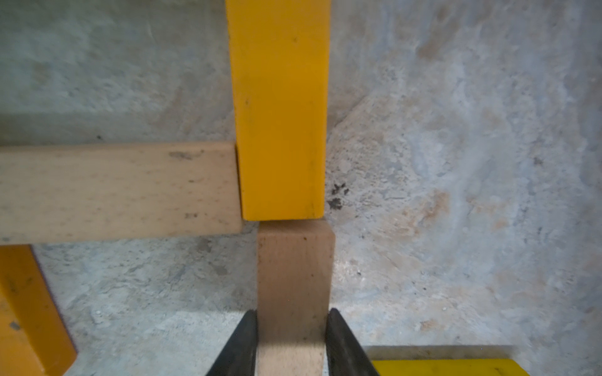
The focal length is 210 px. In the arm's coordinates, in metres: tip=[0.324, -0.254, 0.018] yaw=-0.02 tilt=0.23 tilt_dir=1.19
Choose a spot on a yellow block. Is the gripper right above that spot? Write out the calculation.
Yellow block: at (279, 30)
Going straight down, the gripper lands at: (292, 315)
Offset right in the image ~ -0.005 m
Offset up in the image ~ 0.100 m
Image right, in the arm's axes = (cos(yaw), sin(yaw)) = (cos(-0.02), sin(-0.02)) = (1.000, -0.020)
Image up, in the arm's axes = (-sin(yaw), cos(yaw)) = (0.020, 1.000)
Move = offset right * image right + offset up * image up = -0.005 * (1.000, -0.020) + 0.100 * (0.020, 1.000) = (-0.003, 0.100) m
New position = tip + move = (0.324, -0.254) + (-0.003, 0.100) = (0.321, -0.154) m
Length of the move = sqrt((-0.003)**2 + 0.100**2) = 0.100 m
Lined up (within 0.02 m)? 0.100 >= 0.02, so no
